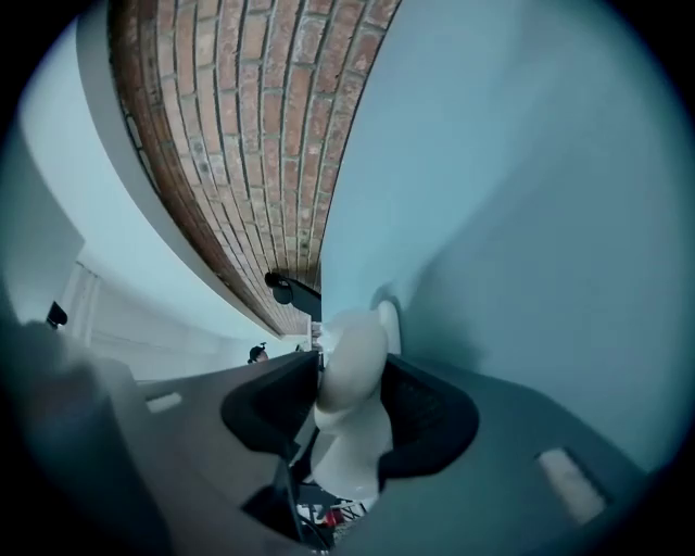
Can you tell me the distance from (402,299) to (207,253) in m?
1.032

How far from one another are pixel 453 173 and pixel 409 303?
0.326 feet

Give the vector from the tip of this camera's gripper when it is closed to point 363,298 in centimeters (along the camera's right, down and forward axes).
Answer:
(2.5, -1.6, 12.2)

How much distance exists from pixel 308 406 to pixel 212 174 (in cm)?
65.2

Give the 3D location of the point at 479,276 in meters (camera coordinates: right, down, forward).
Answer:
(0.066, 0.002, 0.070)

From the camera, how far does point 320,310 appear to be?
923mm

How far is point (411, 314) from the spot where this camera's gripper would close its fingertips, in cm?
6.1

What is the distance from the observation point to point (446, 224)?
0.093 meters

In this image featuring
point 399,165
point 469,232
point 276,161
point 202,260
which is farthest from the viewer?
point 202,260

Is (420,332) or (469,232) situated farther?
(420,332)

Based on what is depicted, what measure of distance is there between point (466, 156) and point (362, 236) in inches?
7.02

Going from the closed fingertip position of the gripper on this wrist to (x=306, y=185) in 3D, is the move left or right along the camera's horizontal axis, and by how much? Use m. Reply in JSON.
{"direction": "left", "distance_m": 0.135}

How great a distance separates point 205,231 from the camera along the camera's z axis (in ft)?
1.954

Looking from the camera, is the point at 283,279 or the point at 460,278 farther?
the point at 283,279

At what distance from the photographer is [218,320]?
1596mm

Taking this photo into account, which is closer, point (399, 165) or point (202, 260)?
point (399, 165)

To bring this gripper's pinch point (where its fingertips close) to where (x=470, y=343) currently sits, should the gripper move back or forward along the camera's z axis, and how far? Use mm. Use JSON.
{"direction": "back", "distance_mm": 37}

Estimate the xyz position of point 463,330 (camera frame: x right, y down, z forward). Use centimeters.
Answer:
(6.2, 3.2, 7.6)

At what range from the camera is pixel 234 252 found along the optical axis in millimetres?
762

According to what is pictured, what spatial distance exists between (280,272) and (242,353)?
3.804 metres

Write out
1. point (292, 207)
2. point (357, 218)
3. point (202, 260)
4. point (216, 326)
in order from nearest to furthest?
point (357, 218)
point (292, 207)
point (202, 260)
point (216, 326)

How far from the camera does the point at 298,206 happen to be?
56.4 centimetres

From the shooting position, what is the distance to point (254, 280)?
1074 millimetres

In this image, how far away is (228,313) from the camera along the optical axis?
1.298m

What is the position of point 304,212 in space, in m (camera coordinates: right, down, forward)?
(-0.174, -0.226, 0.589)

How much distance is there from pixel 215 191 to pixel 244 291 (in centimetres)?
101.3

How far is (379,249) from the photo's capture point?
186 mm
